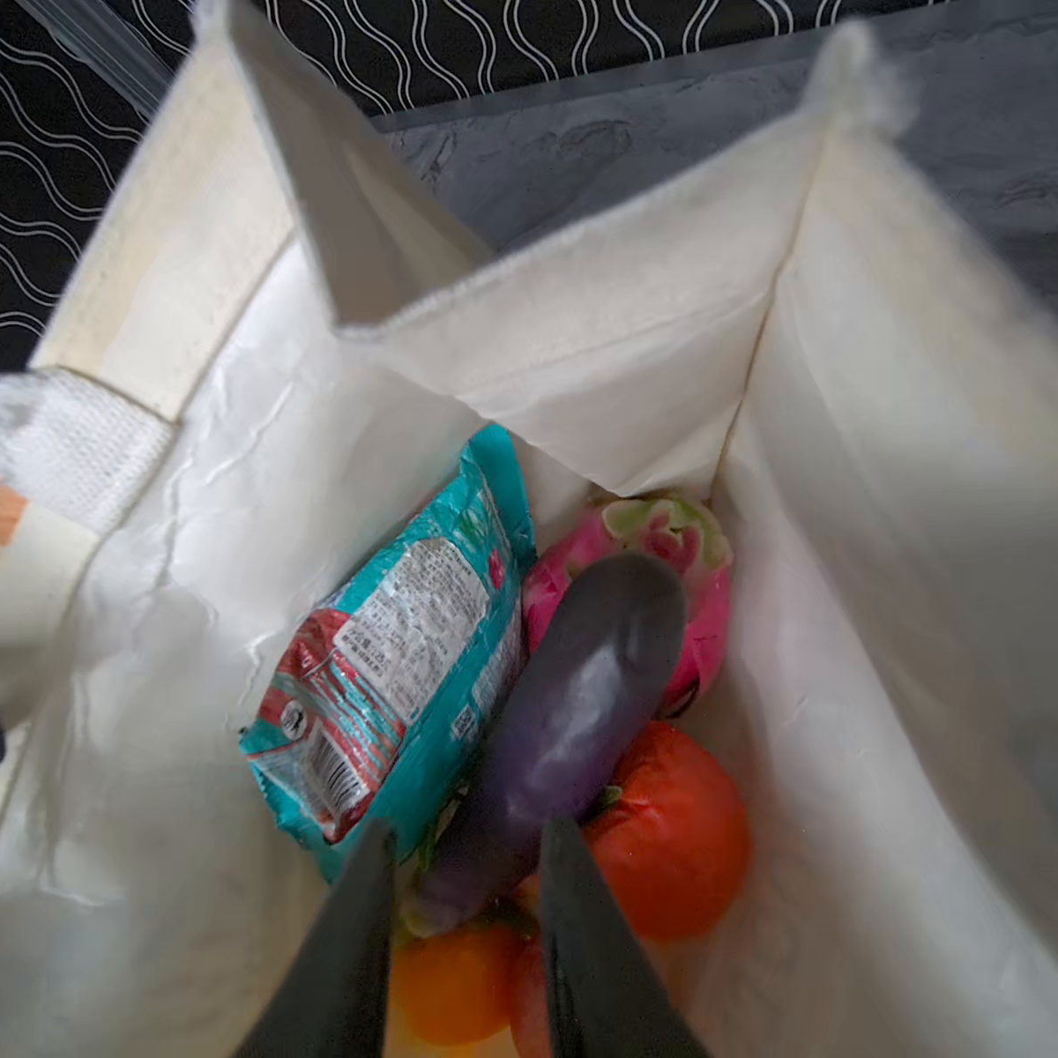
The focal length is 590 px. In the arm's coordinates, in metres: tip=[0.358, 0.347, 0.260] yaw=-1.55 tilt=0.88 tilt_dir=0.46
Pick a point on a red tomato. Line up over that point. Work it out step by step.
Red tomato: at (676, 825)
Going straight down, the gripper lands at: (645, 770)
Gap right in the image ~ 0.010 m
Gap up in the image ~ -0.016 m
Image right, in the arm's axes = (cos(yaw), sin(yaw)) = (cos(-1.55), sin(-1.55)) = (0.021, -1.000)
Image up, in the arm's axes = (-sin(yaw), cos(yaw)) = (1.000, 0.021)
Move = gap right * image right + gap up * image up = 0.010 * (0.021, -1.000) + (-0.016) * (1.000, 0.021) = (-0.016, -0.010) m
Target = tip + move = (0.358, 0.347) + (-0.016, -0.010) = (0.342, 0.337) m
Distance to move = sqrt((-0.016)**2 + (-0.010)**2) = 0.019 m
Lined up already (within 0.02 m)? 0.019 < 0.02, so yes
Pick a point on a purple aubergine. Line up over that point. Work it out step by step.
Purple aubergine: at (577, 696)
Going straight down, the gripper lands at: (645, 770)
Gap right in the image ~ -0.015 m
Gap up in the image ~ 0.024 m
Image right, in the arm's axes = (cos(yaw), sin(yaw)) = (cos(-1.55), sin(-1.55)) = (0.021, -1.000)
Image up, in the arm's axes = (-sin(yaw), cos(yaw)) = (1.000, 0.021)
Move = gap right * image right + gap up * image up = -0.015 * (0.021, -1.000) + 0.024 * (1.000, 0.021) = (0.024, 0.016) m
Target = tip + move = (0.358, 0.347) + (0.024, 0.016) = (0.382, 0.363) m
Distance to move = sqrt(0.024**2 + 0.016**2) = 0.029 m
Lined up already (within 0.02 m)? 0.029 >= 0.02, so no
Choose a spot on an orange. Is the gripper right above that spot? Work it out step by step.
Orange: at (457, 979)
Going straight down, the gripper lands at: (645, 770)
Gap right in the image ~ -0.090 m
Gap up in the image ~ -0.082 m
Image right, in the arm's axes = (cos(yaw), sin(yaw)) = (cos(-1.55), sin(-1.55)) = (0.021, -1.000)
Image up, in the arm's axes = (-sin(yaw), cos(yaw)) = (1.000, 0.021)
Move = gap right * image right + gap up * image up = -0.090 * (0.021, -1.000) + (-0.082) * (1.000, 0.021) = (-0.084, 0.088) m
Target = tip + move = (0.358, 0.347) + (-0.084, 0.088) = (0.274, 0.435) m
Distance to move = sqrt((-0.084)**2 + 0.088**2) = 0.122 m
Lined up (within 0.02 m)? 0.122 >= 0.02, so no
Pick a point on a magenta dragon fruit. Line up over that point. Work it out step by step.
Magenta dragon fruit: at (686, 549)
Going straight down, the gripper lands at: (645, 770)
Gap right in the image ~ 0.022 m
Gap up in the image ~ 0.079 m
Image right, in the arm's axes = (cos(yaw), sin(yaw)) = (cos(-1.55), sin(-1.55)) = (0.021, -1.000)
Image up, in the arm's axes = (-sin(yaw), cos(yaw)) = (1.000, 0.021)
Move = gap right * image right + gap up * image up = 0.022 * (0.021, -1.000) + 0.079 * (1.000, 0.021) = (0.079, -0.020) m
Target = tip + move = (0.358, 0.347) + (0.079, -0.020) = (0.437, 0.327) m
Distance to move = sqrt(0.079**2 + (-0.020)**2) = 0.081 m
Lined up already (within 0.02 m)? 0.081 >= 0.02, so no
